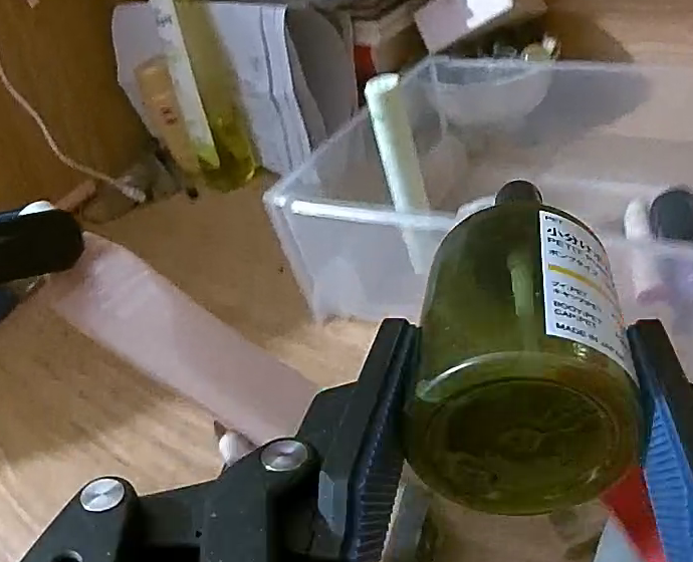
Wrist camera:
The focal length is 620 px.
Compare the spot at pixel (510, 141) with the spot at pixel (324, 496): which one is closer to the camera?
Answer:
the spot at pixel (324, 496)
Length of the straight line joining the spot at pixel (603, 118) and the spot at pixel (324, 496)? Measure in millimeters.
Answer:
315mm
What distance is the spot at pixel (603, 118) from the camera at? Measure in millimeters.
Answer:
326mm
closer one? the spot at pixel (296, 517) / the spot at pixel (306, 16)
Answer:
the spot at pixel (296, 517)
